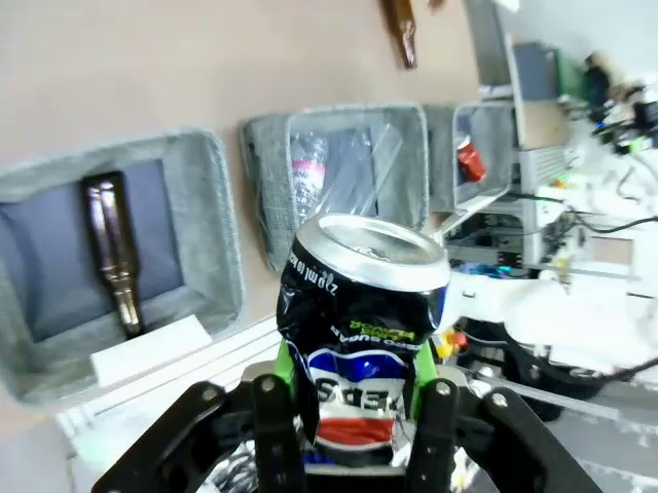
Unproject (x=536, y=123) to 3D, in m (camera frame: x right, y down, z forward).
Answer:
(1.037, -0.643, 1.591)

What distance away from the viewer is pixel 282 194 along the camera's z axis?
437 mm

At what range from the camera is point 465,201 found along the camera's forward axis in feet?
2.614

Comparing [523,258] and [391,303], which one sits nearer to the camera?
[391,303]

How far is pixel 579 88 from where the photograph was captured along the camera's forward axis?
1.781 metres

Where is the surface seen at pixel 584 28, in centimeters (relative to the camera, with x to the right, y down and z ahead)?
(227.9, -199.7, 231.2)

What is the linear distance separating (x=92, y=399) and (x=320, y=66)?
58.8 cm

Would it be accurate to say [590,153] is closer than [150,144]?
No

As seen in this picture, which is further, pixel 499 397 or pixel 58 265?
pixel 58 265

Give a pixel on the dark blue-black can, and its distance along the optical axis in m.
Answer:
[362, 308], 0.107 m

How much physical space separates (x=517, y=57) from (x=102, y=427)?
6.460 feet

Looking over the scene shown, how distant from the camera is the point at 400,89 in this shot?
68.8 centimetres

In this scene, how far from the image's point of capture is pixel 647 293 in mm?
2281

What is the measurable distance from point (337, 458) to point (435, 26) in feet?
3.002

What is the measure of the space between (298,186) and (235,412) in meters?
0.468

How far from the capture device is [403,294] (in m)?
0.106

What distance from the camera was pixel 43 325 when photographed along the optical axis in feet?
1.078

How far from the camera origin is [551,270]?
1652 millimetres
